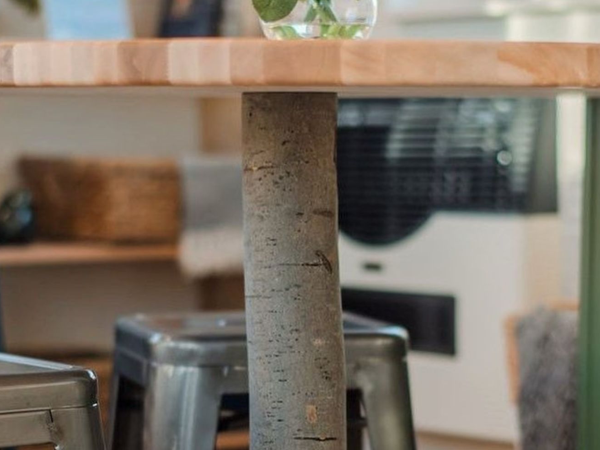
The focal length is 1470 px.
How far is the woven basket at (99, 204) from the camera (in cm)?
329.1
